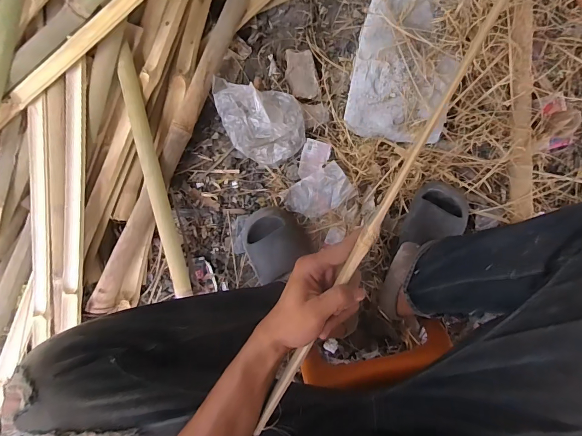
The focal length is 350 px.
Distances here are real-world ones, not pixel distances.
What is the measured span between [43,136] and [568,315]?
0.877 metres

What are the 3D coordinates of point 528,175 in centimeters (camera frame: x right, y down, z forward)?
(46.6, -8.3, 64.7)

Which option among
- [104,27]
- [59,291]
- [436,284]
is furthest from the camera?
[59,291]

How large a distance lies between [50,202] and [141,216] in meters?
0.165

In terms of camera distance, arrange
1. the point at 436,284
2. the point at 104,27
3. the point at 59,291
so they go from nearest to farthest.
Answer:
the point at 436,284
the point at 104,27
the point at 59,291

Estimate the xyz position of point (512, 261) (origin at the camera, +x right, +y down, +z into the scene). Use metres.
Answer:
(0.292, 0.055, 0.443)

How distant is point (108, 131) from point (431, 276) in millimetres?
678

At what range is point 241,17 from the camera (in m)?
0.744

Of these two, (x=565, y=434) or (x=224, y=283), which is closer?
(x=565, y=434)

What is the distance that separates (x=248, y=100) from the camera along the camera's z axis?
0.729 meters

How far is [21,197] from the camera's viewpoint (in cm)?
75.7

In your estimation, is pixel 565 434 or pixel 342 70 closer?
pixel 565 434

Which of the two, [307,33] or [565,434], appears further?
[307,33]

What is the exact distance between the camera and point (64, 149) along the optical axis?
70.7cm

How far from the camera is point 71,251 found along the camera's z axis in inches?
28.48

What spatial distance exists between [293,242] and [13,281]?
0.567 meters

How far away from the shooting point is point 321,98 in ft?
2.474

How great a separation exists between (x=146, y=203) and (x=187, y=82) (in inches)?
10.52

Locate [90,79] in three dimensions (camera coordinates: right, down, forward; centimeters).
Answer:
(-37.5, -26.4, 68.2)

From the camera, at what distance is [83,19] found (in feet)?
2.108

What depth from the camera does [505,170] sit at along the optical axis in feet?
2.207

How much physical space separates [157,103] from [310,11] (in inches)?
15.54

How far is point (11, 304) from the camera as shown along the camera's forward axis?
0.782 meters
